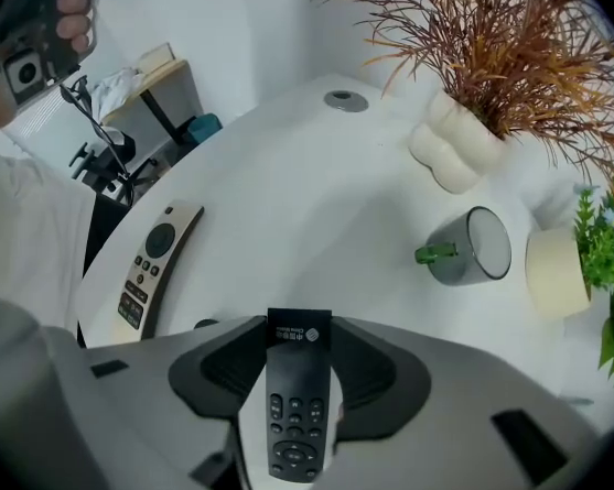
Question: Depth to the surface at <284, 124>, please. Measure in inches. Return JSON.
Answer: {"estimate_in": 7.3}

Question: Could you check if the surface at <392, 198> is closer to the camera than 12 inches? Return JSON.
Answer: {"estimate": true}

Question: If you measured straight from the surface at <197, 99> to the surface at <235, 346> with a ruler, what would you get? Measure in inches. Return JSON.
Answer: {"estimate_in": 70.5}

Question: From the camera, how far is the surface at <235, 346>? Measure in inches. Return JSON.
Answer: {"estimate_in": 2.9}

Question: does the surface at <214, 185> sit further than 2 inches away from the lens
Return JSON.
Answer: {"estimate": true}

